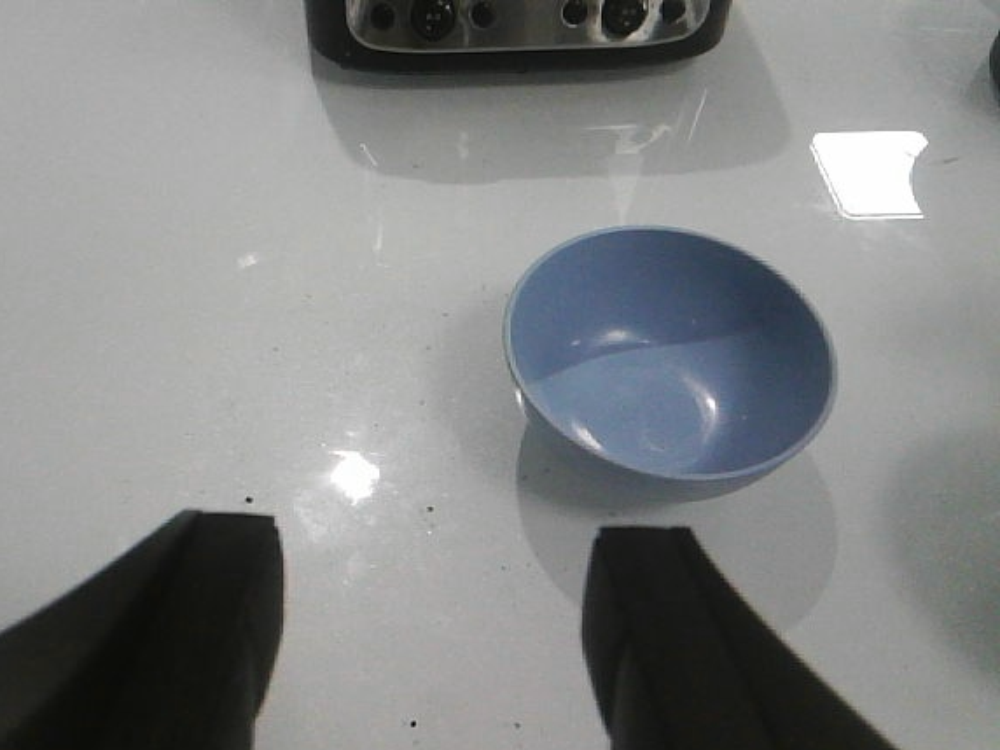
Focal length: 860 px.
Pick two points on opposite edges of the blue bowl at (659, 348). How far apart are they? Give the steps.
Physical size ≈ 13.4 cm
Edges: (521, 281), (818, 429)
Size in the image = √((818 − 521)² + (429 − 281)²) = 332 px
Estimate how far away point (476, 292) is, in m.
0.445
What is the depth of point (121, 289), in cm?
44.2
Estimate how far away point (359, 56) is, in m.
0.532
